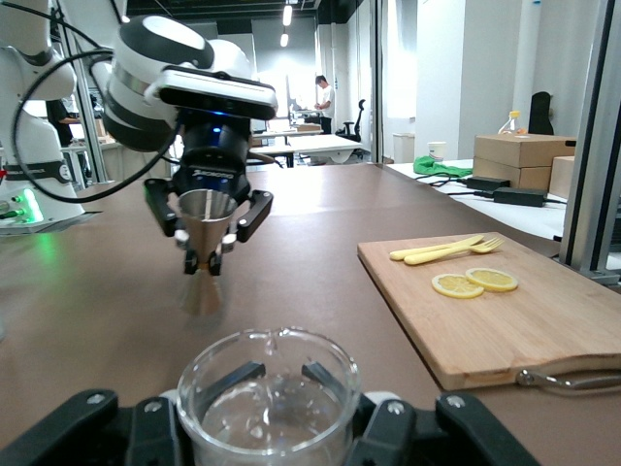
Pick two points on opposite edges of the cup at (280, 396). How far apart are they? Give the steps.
True size ≈ 5.3 cm
Opposite edges: (178, 396), (358, 396)
Apparent size = 358 - 178 = 180 px
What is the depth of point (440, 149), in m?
1.524
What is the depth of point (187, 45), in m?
0.354
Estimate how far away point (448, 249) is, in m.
0.532
